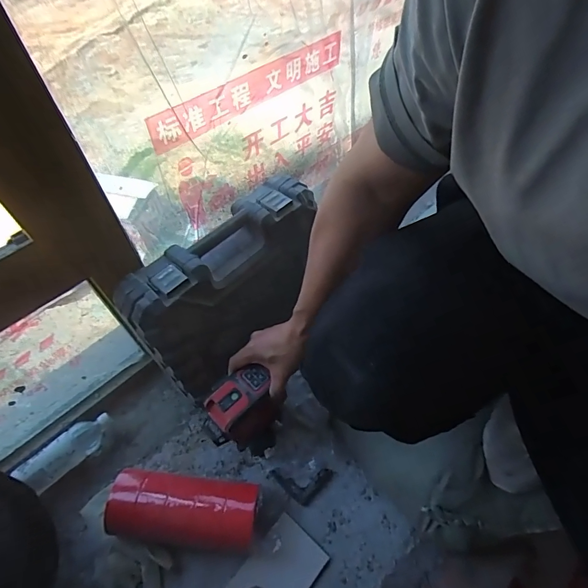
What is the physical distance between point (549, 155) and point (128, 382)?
79.2 centimetres

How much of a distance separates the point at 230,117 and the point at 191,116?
0.073 metres

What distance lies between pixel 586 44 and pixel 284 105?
0.559m

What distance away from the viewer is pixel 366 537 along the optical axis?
0.654 m

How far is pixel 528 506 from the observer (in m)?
0.565

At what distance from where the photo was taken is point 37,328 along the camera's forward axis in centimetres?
58.0

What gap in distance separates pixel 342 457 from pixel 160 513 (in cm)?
33.2

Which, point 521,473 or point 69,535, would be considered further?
point 69,535

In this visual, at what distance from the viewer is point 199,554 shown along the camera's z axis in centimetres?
62.4

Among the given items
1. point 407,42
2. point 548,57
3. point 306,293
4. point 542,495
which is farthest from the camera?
point 542,495

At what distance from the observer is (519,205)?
24.0cm

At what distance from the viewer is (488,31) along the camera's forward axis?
0.190m

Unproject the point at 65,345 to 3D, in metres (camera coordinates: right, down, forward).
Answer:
(-0.386, 0.086, 0.638)

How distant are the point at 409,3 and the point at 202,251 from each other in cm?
42.4

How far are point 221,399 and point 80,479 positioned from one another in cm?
36.2

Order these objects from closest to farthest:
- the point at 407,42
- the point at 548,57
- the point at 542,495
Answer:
the point at 548,57
the point at 407,42
the point at 542,495

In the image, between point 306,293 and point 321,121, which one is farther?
point 321,121

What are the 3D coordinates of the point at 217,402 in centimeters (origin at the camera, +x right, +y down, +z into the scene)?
(-11.4, 16.2, 56.6)

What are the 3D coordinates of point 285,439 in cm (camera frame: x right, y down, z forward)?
(-1.7, 28.2, 73.2)

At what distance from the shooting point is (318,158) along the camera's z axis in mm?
833

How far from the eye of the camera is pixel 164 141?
0.536 m

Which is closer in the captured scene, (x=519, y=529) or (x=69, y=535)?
(x=519, y=529)

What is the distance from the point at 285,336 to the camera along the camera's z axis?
54.5cm
